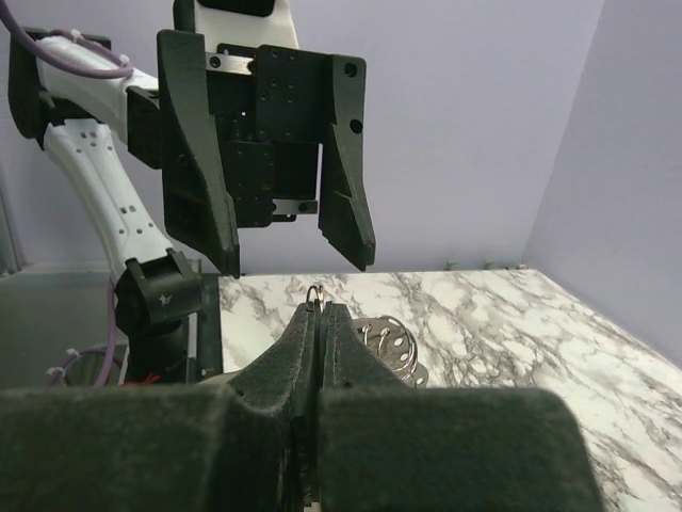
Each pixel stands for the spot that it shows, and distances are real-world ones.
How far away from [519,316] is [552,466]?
795 millimetres

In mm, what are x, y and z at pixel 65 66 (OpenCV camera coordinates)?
(-267, -184, 395)

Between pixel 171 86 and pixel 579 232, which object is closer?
pixel 171 86

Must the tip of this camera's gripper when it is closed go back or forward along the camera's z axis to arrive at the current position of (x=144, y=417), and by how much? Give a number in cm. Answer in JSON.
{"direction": "back", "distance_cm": 11.8}

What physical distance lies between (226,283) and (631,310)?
2.424ft

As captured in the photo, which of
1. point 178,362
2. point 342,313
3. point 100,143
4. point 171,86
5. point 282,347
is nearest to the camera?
point 282,347

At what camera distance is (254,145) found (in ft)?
0.763

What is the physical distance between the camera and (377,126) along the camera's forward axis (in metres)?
0.774

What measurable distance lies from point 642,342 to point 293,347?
0.838 m

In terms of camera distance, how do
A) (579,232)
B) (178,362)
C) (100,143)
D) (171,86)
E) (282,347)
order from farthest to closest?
(579,232)
(178,362)
(100,143)
(171,86)
(282,347)

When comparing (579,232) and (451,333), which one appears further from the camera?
(579,232)

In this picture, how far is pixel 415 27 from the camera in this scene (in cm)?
71.6

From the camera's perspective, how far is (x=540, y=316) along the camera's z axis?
2.519 feet

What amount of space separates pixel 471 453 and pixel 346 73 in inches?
9.32

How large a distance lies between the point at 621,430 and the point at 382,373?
602 mm

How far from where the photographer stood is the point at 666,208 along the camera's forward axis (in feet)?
2.283

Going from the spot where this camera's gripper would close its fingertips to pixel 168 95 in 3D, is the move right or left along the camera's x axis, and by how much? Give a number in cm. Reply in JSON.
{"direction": "left", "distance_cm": 7.4}

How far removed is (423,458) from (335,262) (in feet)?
2.775

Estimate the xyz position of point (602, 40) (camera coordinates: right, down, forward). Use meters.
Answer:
(0.500, -0.424, 0.799)

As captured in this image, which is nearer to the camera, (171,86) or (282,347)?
(282,347)

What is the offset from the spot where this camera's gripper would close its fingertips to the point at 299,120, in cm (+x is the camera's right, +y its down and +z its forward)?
(-2.0, -9.9, 9.0)

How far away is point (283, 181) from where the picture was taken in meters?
0.258

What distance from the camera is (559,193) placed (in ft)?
2.990

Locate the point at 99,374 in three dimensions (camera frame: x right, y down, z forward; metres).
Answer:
(-0.296, 0.140, 0.500)

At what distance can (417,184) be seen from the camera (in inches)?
33.45

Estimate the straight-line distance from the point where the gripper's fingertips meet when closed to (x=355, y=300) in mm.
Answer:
593

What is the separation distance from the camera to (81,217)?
2.293 feet
